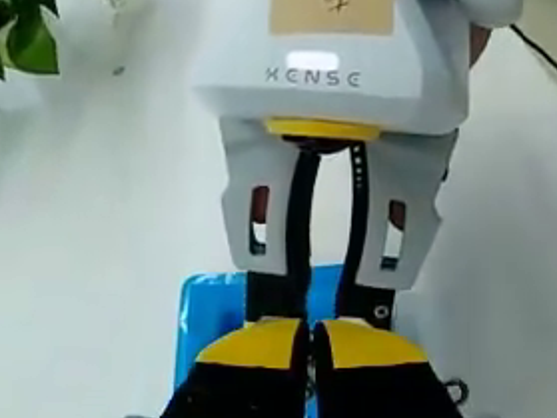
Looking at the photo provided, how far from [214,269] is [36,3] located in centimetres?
32.6

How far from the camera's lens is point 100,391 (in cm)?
27.5

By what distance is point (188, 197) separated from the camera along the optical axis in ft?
1.177

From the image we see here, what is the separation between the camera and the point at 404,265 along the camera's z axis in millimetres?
150

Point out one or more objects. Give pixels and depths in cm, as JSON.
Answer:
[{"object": "container", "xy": [210, 311], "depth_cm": 26.9}]

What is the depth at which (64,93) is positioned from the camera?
0.491 m

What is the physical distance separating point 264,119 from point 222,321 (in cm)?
21.6

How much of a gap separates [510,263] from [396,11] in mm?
250

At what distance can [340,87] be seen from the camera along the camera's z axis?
82 millimetres

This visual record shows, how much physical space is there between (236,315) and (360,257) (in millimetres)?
157

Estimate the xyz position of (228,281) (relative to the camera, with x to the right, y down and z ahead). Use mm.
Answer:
(-30, 44, 252)

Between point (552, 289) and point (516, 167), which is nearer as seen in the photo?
point (552, 289)

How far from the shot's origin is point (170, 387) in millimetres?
272

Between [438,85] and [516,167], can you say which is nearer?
[438,85]

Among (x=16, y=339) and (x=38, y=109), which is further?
(x=38, y=109)

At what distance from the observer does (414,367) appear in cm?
8.5

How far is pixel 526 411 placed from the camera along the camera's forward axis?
8.35 inches

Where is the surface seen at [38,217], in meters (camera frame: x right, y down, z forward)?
(-0.242, 0.018, 0.380)
